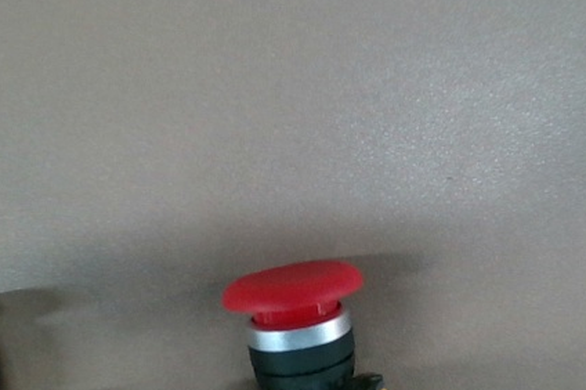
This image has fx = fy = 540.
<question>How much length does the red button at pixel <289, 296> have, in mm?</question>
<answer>Approximately 38 millimeters.</answer>
